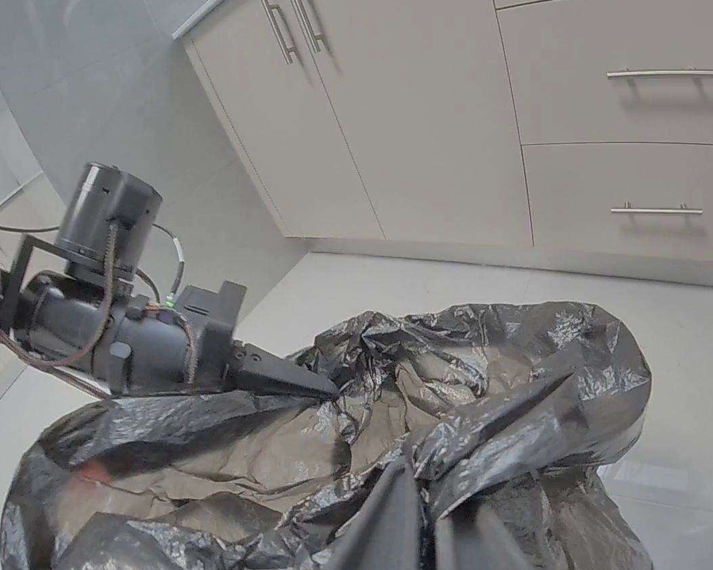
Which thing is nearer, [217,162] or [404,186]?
[404,186]

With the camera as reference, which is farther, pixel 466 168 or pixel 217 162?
pixel 217 162

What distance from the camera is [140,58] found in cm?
71.8

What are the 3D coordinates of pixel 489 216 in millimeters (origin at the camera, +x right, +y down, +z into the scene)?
(262, -137, 656)

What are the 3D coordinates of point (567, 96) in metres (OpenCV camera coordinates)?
(0.305, -0.284, 0.419)

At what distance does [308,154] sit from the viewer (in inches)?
32.44

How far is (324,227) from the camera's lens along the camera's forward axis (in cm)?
99.0

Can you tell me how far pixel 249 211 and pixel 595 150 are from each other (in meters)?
0.918

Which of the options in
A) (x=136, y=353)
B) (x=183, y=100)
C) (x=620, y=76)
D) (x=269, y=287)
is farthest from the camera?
(x=269, y=287)

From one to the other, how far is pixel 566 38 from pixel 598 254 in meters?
0.429

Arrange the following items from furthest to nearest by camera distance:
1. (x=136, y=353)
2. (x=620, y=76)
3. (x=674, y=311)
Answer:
(x=674, y=311) > (x=620, y=76) > (x=136, y=353)

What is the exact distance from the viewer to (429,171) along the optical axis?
66.5 cm

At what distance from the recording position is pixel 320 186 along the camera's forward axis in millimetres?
880

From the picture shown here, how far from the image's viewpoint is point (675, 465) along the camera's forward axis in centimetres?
33.4

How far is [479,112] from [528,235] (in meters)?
0.258

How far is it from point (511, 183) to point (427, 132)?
0.182 meters

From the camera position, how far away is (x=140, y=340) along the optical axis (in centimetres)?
19.2

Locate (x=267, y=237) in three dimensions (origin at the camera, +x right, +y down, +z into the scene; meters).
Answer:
(-0.283, -0.149, 1.108)

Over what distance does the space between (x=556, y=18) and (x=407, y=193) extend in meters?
0.450

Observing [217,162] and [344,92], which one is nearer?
[344,92]

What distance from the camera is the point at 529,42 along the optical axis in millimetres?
398

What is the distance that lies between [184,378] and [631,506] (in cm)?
54.2

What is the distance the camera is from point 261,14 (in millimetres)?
609
